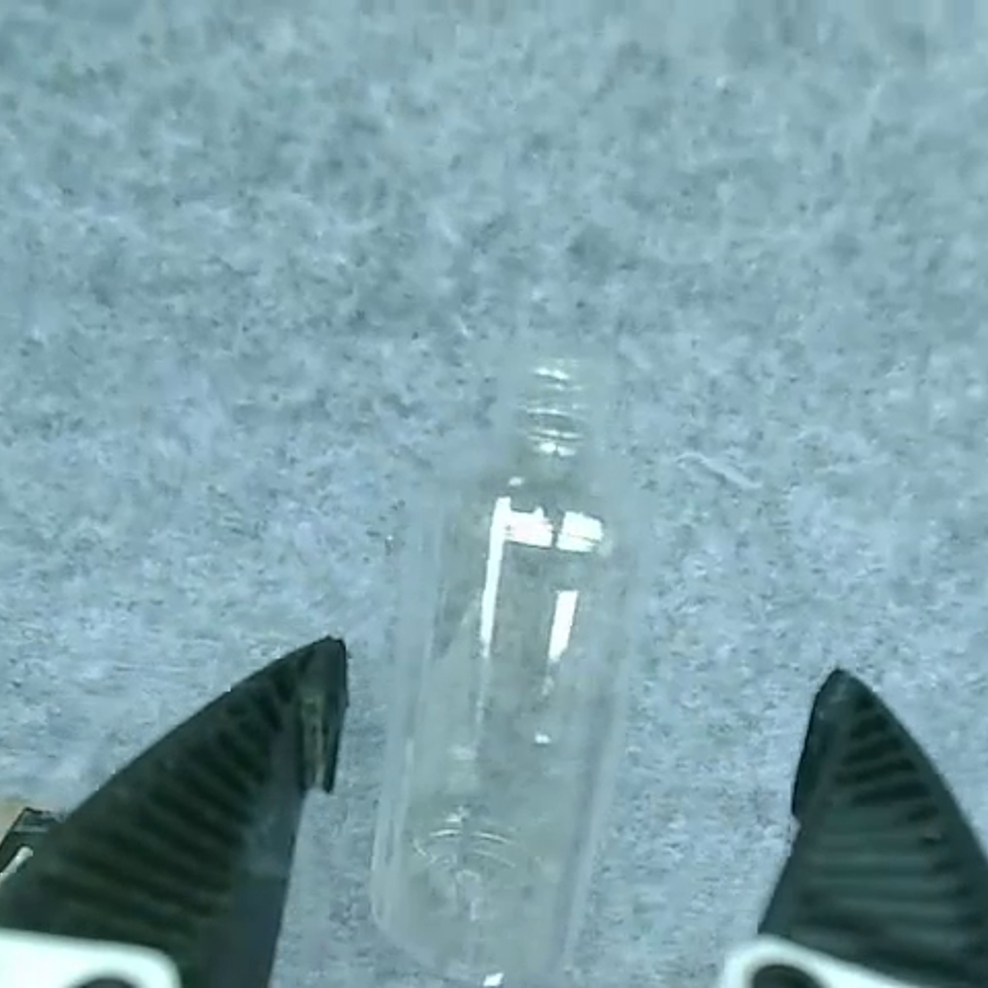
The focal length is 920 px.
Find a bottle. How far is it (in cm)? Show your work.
Location: (511, 684)
Opposite edges: (396, 660), (632, 681)
Span in the image = sqrt((632 - 396)**2 + (681 - 660)**2) = 237 px
Real span ~ 4.7 cm
Distance from the camera = focal length * real span / span in the image = 920 * 4.7 / 237 = 18.2 cm
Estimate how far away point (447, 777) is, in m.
0.191
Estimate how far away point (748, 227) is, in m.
0.157
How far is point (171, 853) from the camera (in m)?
0.087
